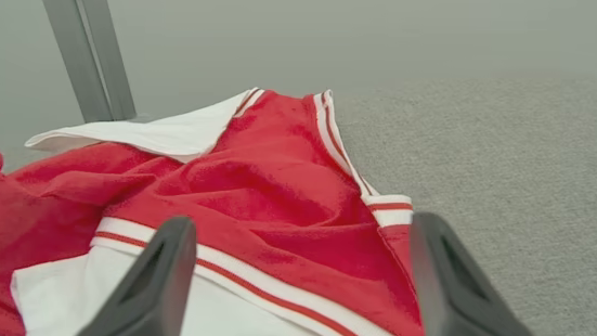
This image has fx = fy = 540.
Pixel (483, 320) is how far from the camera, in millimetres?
about 80 mm
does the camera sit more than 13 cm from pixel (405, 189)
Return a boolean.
true
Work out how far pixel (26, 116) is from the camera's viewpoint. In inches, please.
about 28.5 in
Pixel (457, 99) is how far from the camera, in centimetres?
about 43.5 cm
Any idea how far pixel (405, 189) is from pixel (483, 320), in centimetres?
about 24.0 cm
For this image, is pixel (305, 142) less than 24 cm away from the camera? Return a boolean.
false
